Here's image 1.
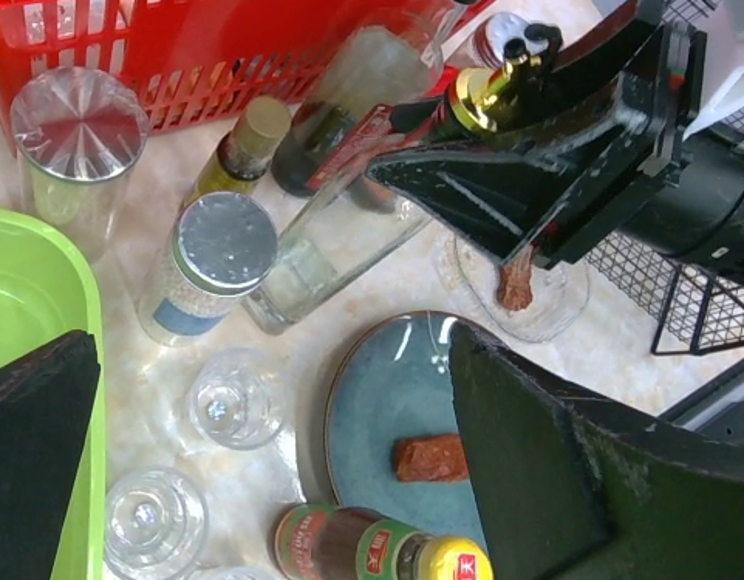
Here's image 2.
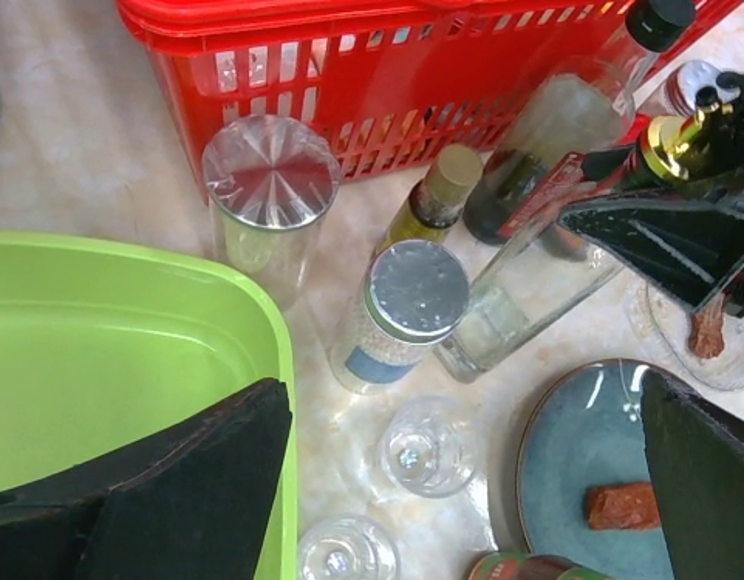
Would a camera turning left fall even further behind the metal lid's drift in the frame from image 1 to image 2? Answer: Yes.
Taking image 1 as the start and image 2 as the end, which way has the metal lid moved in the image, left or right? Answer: Right.
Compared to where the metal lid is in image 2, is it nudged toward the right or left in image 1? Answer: Left.
